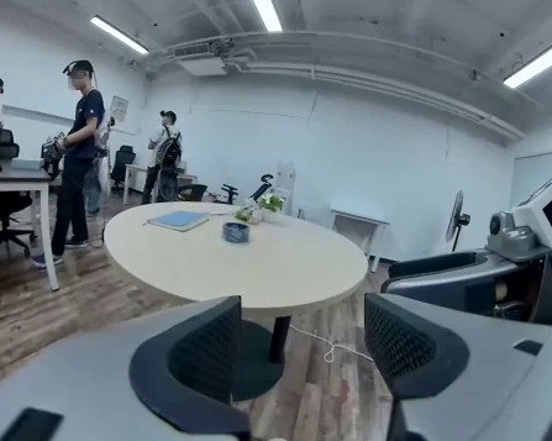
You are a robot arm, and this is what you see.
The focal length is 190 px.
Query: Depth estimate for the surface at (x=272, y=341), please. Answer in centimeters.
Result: approximately 93.0 centimeters
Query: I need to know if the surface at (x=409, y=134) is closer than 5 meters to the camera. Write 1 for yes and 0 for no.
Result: 1
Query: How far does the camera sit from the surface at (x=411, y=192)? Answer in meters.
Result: approximately 2.627 meters
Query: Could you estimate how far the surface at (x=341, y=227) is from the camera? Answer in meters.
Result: approximately 3.076 meters
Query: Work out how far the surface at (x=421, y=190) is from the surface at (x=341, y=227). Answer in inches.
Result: approximately 61.5 inches
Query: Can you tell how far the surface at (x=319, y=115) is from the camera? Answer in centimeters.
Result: approximately 294.2 centimeters
